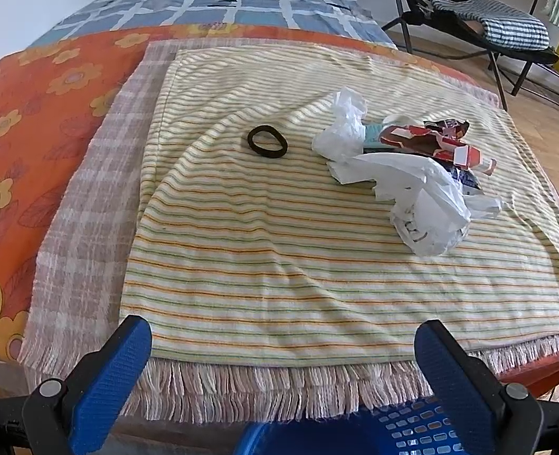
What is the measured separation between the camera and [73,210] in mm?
255

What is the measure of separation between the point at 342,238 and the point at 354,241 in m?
0.01

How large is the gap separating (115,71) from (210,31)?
20.8 cm

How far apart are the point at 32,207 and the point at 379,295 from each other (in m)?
0.34

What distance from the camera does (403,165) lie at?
19.3 cm

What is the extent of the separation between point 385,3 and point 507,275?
1827 mm

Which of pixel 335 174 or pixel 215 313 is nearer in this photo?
pixel 215 313

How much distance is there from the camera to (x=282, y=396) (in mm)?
193

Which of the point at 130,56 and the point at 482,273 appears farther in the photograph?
the point at 130,56

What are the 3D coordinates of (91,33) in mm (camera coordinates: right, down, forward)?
(-469, -485, 603)

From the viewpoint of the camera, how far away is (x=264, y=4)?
761mm

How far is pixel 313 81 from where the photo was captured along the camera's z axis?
41.4 cm

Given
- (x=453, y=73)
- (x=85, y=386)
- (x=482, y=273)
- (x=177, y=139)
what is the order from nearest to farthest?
(x=85, y=386) → (x=482, y=273) → (x=177, y=139) → (x=453, y=73)

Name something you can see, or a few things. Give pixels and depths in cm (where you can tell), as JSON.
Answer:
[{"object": "long red carton", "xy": [431, 144], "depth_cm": 24.7}, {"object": "black hair band", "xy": [267, 141]}, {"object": "striped towel", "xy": [278, 255], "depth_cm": 24.9}]

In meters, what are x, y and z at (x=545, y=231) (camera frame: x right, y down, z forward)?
(0.336, 0.005, 0.311)

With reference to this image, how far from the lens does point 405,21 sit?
3.376 feet

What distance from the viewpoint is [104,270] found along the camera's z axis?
22.7cm

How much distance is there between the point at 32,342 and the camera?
0.19 meters
